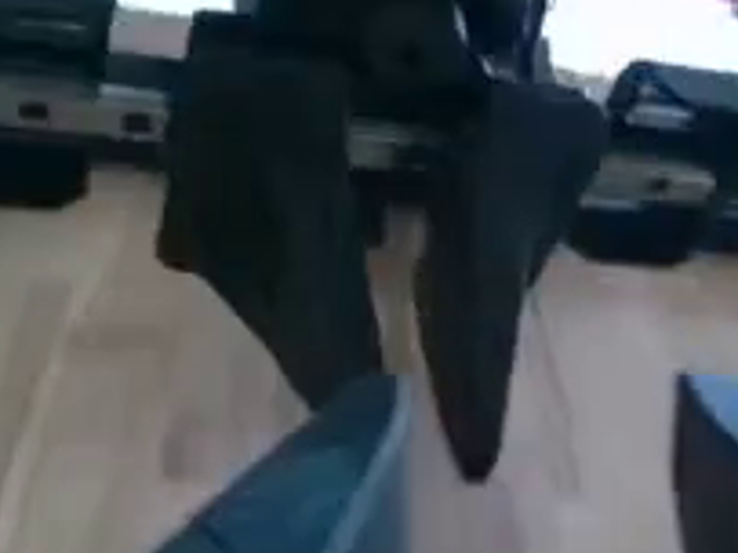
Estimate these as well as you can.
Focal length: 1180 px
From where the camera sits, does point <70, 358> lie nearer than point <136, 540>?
nope
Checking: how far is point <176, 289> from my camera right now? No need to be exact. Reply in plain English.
The distance from the camera to point <176, 289> is 0.47 meters.
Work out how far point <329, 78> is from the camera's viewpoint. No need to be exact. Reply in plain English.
The camera's distance to point <329, 78> comes out to 0.23 meters.
